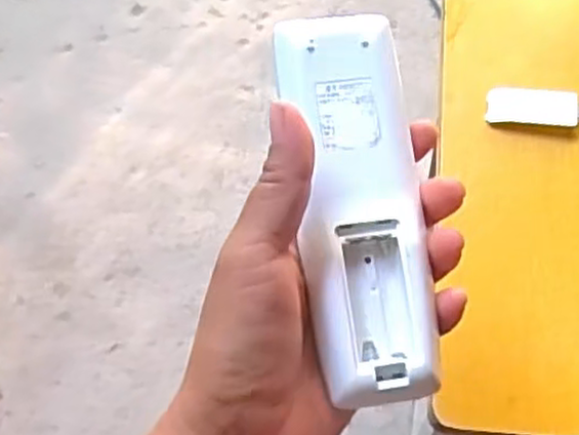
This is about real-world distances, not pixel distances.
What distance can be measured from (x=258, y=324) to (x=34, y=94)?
2.866 ft

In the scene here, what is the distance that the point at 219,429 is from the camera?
0.268 meters

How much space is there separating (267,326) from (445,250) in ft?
0.261

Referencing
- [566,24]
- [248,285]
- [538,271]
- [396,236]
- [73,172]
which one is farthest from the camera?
[73,172]

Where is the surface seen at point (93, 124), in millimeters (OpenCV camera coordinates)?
(-260, -124, 1040)

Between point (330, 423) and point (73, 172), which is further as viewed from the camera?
point (73, 172)

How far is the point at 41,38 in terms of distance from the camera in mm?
1100

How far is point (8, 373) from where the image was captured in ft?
2.958

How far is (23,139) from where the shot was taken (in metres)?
1.027

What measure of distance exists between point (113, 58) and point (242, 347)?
2.930 feet

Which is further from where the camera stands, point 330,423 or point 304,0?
point 304,0

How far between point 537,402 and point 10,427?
65.5 cm

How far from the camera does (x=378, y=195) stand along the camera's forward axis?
0.299 meters

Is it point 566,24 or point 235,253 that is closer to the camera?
point 235,253

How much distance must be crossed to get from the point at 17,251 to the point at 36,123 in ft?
0.581

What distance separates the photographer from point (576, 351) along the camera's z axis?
16.47 inches

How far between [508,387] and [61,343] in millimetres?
640

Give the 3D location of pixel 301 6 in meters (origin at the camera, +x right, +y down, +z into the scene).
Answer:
(0.018, -0.303, 1.089)

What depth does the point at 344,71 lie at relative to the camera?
1.021 ft

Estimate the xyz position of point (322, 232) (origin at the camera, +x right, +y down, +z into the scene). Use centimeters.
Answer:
(1.3, 0.6, 29.3)

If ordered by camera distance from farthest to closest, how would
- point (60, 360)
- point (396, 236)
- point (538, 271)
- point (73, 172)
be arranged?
point (73, 172), point (60, 360), point (538, 271), point (396, 236)

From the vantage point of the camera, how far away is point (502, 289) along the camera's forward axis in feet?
1.453

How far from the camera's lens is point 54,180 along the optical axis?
1.009 m
